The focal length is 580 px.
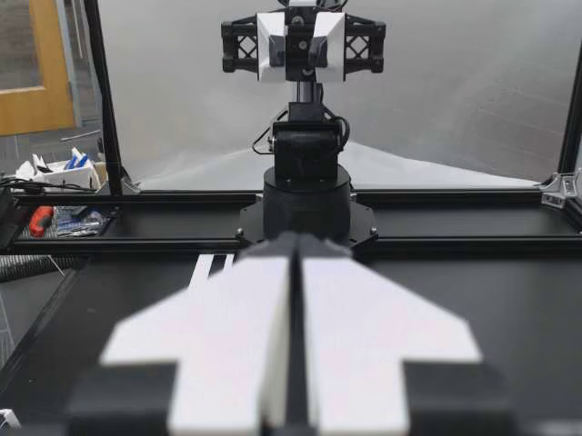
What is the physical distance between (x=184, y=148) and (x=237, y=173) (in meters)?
0.10

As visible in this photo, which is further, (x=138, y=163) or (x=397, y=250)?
(x=138, y=163)

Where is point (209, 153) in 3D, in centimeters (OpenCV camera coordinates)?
(-14.0, -13.0, 103.5)

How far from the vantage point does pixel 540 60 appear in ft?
3.06

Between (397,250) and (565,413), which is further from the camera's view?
(397,250)

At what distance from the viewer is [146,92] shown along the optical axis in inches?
38.03

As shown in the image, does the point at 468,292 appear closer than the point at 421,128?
Yes

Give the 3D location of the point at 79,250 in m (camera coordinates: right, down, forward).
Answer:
(-0.279, 0.032, 0.775)

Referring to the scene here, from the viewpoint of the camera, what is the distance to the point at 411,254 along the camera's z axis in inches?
29.94

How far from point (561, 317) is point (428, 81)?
49.3 centimetres

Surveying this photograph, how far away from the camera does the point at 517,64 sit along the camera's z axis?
943 mm

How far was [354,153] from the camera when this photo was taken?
1.03m

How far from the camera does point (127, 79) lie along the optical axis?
3.108 feet

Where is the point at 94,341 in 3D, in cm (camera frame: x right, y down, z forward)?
(-20.4, 12.1, 60.9)

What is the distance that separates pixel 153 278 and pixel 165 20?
43.5 centimetres

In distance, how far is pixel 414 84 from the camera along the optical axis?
0.98 metres

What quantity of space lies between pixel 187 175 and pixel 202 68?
18.7 cm

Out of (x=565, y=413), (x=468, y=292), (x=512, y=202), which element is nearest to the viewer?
(x=565, y=413)

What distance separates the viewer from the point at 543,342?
1.960 feet

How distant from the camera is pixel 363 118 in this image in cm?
101.9

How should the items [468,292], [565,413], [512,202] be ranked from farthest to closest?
[512,202], [468,292], [565,413]

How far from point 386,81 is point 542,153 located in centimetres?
30.2

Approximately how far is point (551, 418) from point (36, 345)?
50.2cm
